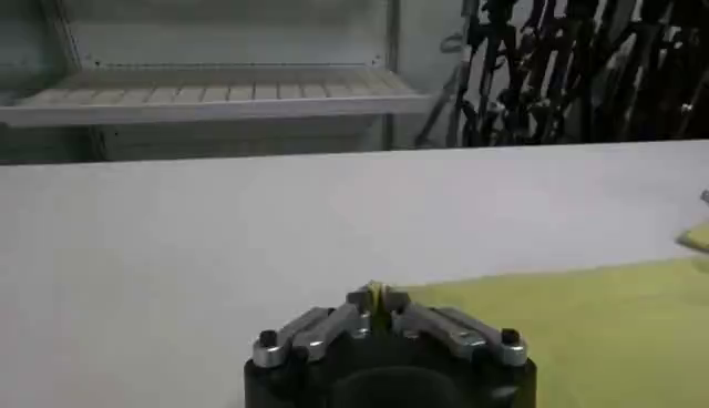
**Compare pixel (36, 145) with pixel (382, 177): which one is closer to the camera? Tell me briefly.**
Out of pixel (36, 145) and pixel (382, 177), closest to the camera is pixel (382, 177).

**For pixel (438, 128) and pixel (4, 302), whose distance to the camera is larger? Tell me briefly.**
Between pixel (438, 128) and pixel (4, 302), the one lying at greater depth is pixel (438, 128).

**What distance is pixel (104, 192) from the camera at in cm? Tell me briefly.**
From the lens, pixel (104, 192) is about 32.8 cm away.

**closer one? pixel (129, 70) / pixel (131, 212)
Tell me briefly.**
In the depth comparison of pixel (129, 70) and pixel (131, 212), the closer one is pixel (131, 212).

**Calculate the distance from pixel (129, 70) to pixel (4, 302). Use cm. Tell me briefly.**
Pixel (129, 70) and pixel (4, 302) sit about 97.3 cm from each other.

